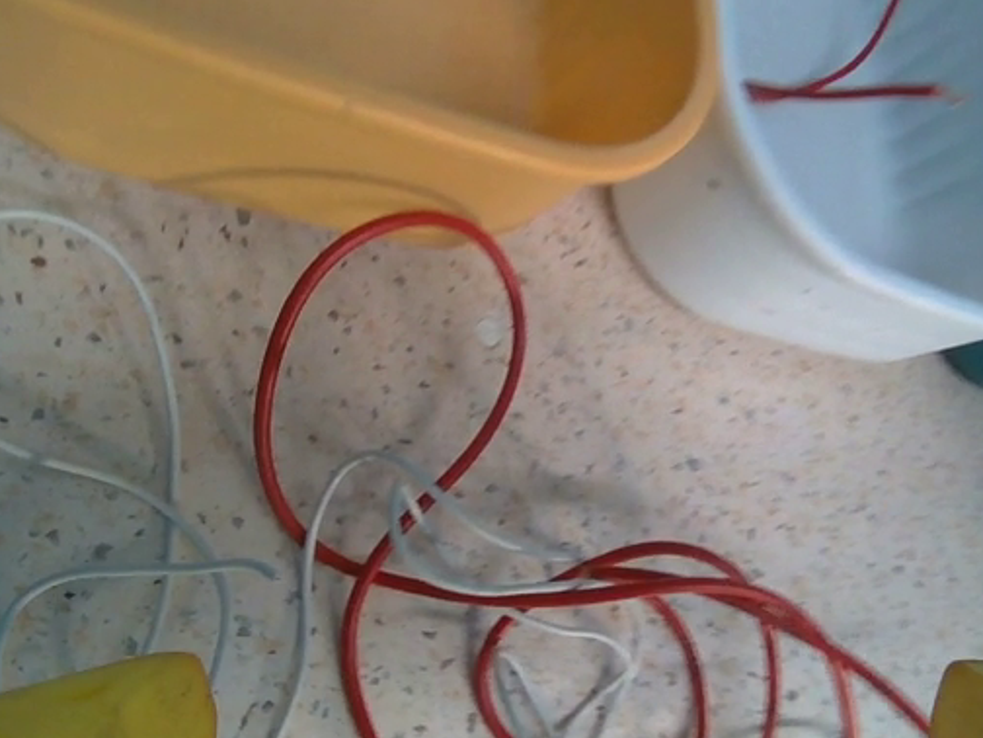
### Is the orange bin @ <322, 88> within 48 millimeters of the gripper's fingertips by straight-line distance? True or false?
False.

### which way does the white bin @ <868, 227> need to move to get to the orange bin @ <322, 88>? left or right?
Left.

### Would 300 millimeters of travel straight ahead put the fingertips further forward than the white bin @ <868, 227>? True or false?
True.

